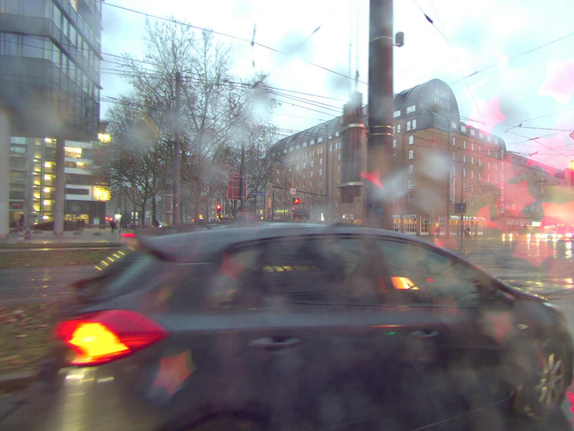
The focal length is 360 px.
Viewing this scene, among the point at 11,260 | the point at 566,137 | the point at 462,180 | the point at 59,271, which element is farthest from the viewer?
the point at 462,180

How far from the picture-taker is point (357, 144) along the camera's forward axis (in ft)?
19.2

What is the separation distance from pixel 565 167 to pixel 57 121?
1504 inches

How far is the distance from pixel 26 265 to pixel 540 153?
16761 mm

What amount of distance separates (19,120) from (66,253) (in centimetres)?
2489

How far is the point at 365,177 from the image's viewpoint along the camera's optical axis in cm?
590

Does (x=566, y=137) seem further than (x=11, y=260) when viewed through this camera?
No

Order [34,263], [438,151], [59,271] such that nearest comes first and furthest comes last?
[59,271], [34,263], [438,151]

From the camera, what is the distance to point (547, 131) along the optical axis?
9817 mm

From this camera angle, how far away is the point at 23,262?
44.3ft

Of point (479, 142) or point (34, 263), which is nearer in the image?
point (34, 263)

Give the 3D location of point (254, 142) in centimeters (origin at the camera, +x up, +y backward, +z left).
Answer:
(702, -3640, 320)

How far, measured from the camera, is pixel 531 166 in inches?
398

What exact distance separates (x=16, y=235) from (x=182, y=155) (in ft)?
46.0

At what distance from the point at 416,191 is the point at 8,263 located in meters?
64.9

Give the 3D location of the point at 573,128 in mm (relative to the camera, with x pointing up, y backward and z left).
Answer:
(2290, -9488, -7849)

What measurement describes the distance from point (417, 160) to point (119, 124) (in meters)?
53.7

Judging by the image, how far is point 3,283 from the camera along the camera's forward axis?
929cm

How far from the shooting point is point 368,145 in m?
5.98

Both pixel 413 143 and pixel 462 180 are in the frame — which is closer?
pixel 413 143

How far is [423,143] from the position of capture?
219ft

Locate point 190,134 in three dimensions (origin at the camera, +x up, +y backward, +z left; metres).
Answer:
(7.30, -34.56, 8.98)

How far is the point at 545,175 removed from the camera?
32.7 feet
